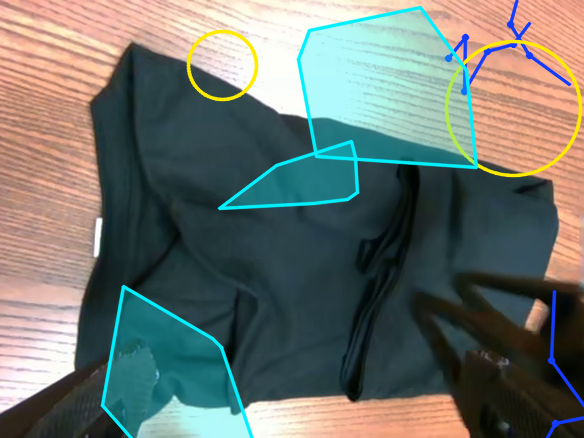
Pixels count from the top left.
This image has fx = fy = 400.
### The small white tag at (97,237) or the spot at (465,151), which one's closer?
the small white tag at (97,237)

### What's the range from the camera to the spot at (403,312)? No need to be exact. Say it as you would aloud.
three hundred forty-nine millimetres

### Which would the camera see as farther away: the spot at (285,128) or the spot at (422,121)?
the spot at (422,121)

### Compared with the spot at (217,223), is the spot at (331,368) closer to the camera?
no

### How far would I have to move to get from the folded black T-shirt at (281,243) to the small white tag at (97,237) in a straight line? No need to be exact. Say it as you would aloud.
one hundred twenty-eight millimetres

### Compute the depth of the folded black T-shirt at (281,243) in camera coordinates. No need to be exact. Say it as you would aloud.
three hundred five millimetres

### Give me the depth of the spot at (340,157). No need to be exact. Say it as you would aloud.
three hundred ten millimetres

